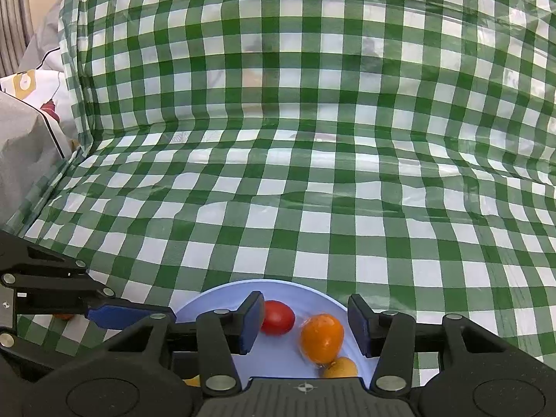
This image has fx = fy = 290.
Q: From the camera, how far is the orange at (322, 330)? No need to be exact. Don't use digits.
A: Twenty-two centimetres
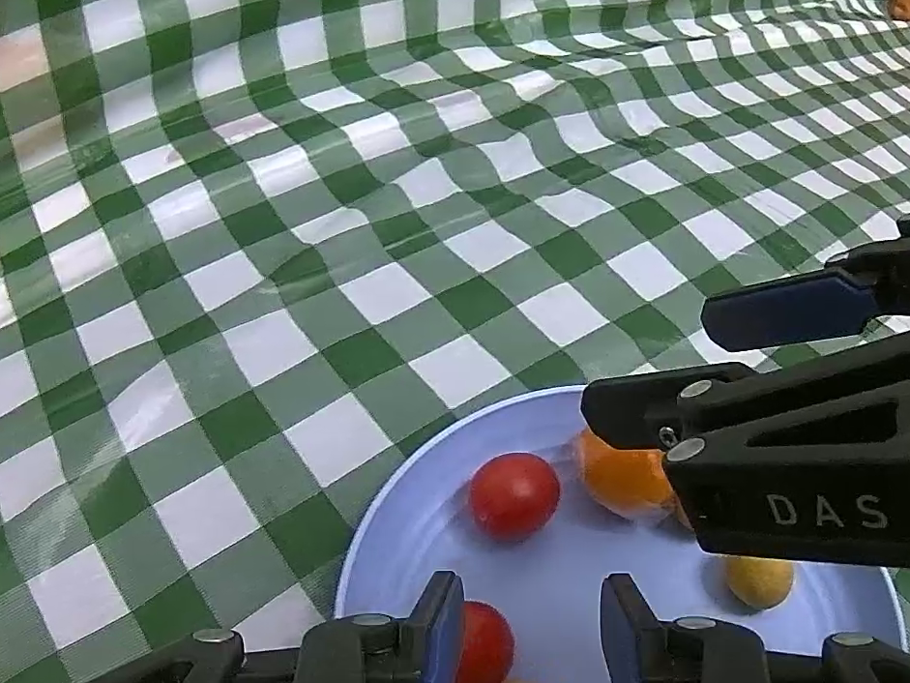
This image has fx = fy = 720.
Q: From the camera, how far is the green-and-white checked cloth at (229, 130)? No need to be exact. Don't use digits.
A: Thirty-nine centimetres
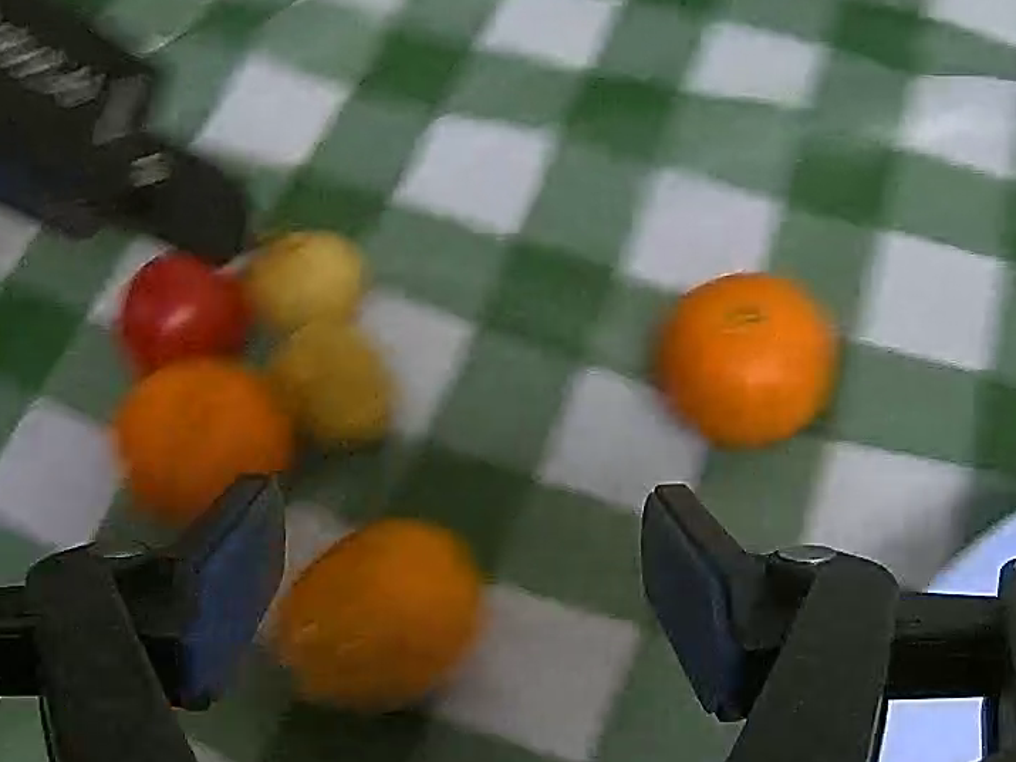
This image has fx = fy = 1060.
Q: From the camera, how far is the red cherry tomato at (185, 310)? No need to be exact. Don't use digits.
A: Twenty-four centimetres
